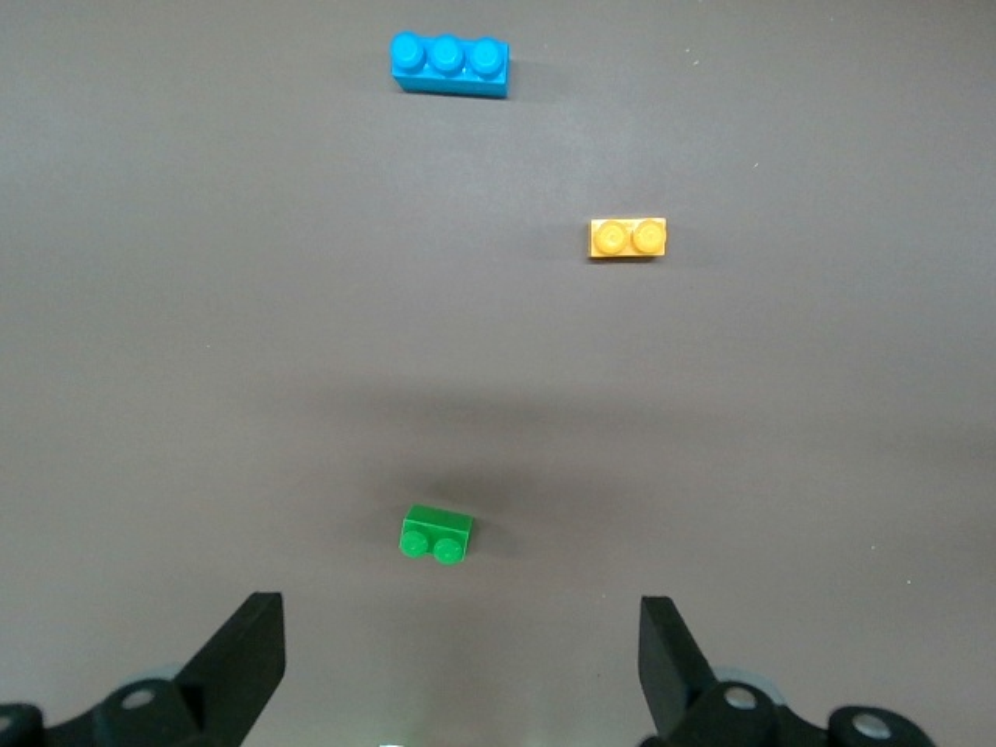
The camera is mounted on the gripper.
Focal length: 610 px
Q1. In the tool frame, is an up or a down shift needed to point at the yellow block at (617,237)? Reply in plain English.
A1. For pointing at the yellow block at (617,237), the required vertical shift in the tool frame is up.

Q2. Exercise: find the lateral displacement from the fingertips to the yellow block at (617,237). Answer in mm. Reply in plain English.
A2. The lateral shift required before the jaws line up with the yellow block at (617,237) is 104 millimeters to the right.

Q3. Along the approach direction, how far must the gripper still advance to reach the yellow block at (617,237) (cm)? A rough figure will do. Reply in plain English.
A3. In the pointing direction, the distance still to close between the jaws and the yellow block at (617,237) is 35 centimeters.

